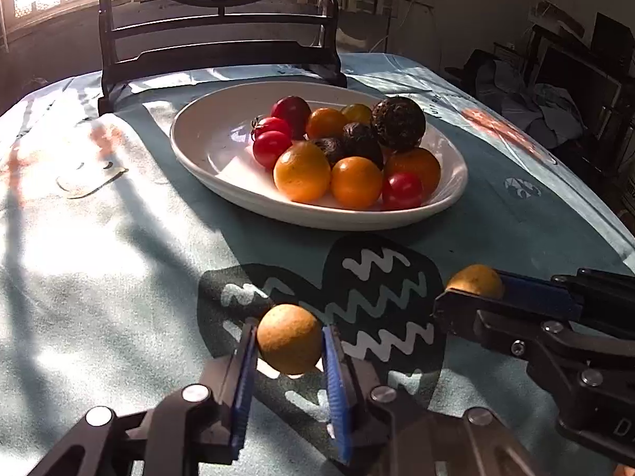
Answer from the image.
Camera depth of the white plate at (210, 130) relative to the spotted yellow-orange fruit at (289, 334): farther.
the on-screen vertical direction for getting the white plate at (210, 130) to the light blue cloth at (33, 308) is down
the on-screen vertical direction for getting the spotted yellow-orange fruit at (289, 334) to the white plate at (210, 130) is up
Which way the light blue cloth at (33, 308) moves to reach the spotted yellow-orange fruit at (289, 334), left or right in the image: right.
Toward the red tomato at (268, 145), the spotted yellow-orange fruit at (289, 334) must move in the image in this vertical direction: up.
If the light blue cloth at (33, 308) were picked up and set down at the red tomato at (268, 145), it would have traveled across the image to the right.
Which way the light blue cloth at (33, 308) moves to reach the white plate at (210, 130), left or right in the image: right.
